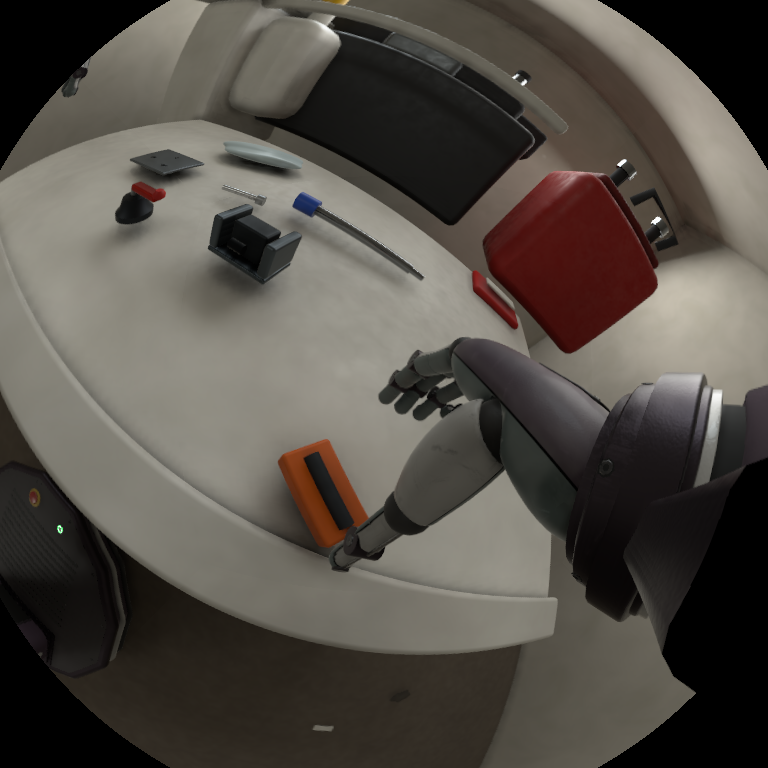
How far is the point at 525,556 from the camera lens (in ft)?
1.180

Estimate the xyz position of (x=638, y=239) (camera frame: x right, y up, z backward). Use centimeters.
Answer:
(119.3, 67.7, -69.0)

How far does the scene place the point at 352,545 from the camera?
0.379 feet

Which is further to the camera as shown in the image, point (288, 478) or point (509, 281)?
point (509, 281)

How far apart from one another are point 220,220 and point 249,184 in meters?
0.388

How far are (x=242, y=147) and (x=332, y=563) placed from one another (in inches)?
36.61

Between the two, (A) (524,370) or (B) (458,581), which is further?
(B) (458,581)

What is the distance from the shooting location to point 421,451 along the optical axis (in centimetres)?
9.1

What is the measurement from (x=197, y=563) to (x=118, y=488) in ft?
0.297

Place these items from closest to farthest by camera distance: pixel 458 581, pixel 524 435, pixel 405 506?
pixel 524 435 → pixel 405 506 → pixel 458 581

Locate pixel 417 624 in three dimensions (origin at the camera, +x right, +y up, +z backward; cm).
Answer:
(3.6, -25.8, -20.0)

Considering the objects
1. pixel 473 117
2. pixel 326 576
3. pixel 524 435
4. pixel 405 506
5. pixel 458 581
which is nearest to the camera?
pixel 524 435

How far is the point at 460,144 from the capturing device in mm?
865

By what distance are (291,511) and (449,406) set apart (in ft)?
0.587

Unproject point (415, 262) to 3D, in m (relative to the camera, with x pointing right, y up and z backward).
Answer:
(0.088, 0.338, -0.680)

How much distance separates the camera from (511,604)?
0.268 metres

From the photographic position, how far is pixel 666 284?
125.0cm

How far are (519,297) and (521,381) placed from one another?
128.7cm

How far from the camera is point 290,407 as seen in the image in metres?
0.282

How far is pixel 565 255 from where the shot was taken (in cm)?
88.9

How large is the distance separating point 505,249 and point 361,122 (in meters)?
0.986

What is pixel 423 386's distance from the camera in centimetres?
21.1

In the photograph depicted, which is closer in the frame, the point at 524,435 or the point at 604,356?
the point at 524,435
